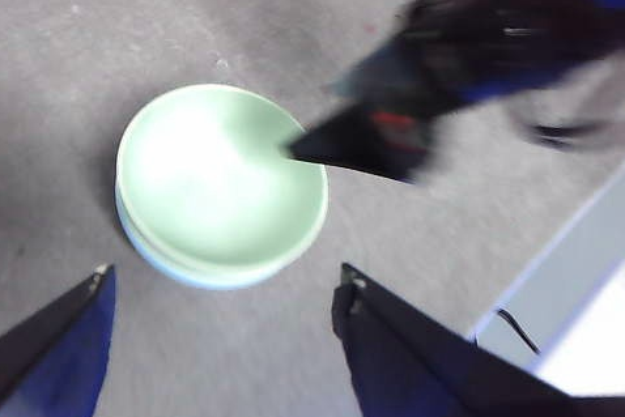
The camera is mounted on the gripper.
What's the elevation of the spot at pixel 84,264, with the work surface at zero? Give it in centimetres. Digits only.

0.0

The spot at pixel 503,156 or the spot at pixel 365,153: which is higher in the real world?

spot at pixel 365,153

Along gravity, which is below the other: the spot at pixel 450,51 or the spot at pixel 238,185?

spot at pixel 238,185

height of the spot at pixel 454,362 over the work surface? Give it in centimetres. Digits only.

34.6

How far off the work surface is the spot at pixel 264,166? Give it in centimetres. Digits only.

3.8

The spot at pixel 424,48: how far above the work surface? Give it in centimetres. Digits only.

22.6

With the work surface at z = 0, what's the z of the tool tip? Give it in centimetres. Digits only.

29.3

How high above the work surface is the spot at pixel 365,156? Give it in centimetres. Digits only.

17.1

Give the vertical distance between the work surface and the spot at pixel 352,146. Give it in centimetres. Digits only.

16.9

